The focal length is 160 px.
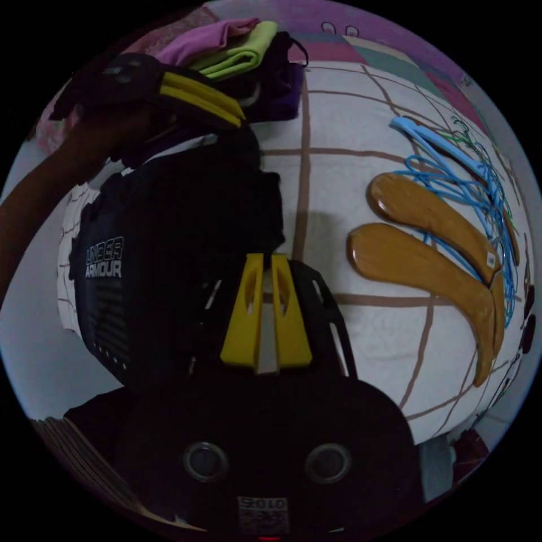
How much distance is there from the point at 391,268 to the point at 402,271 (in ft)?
0.066

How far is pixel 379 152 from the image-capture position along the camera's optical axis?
0.195 metres

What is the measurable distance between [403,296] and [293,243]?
0.631 feet

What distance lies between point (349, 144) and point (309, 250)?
0.737ft

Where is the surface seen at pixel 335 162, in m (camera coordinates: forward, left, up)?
(0.216, -0.113, 0.193)

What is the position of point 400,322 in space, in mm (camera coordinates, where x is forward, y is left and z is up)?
(191, -205, -72)

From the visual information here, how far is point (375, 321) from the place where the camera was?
20.1 cm

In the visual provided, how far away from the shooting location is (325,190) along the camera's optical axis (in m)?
0.219

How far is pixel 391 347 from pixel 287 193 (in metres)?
0.298

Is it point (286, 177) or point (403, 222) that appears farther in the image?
point (286, 177)

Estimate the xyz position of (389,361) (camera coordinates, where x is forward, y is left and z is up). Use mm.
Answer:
(191, -198, -139)

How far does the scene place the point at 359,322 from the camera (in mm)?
207

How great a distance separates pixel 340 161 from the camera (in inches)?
8.40

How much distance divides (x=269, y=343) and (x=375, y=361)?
17.6cm

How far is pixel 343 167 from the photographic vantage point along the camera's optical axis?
21.2cm

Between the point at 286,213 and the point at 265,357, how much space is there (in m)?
0.226

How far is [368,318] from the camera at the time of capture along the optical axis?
0.669 ft

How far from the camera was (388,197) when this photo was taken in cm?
17.2

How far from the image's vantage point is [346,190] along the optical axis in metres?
0.212
